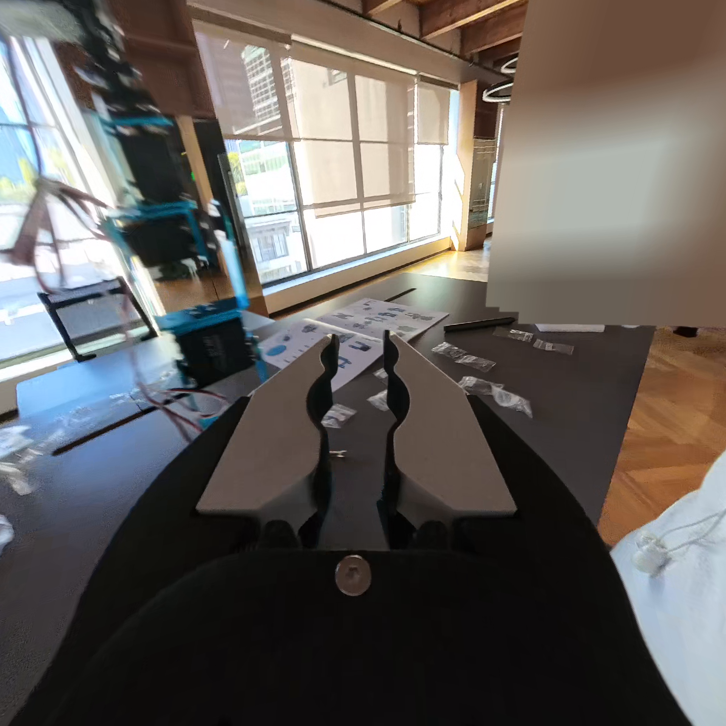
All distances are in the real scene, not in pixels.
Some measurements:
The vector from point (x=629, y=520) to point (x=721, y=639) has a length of 156cm.
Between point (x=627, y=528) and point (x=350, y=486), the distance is 157cm.
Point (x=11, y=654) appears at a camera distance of 24cm.
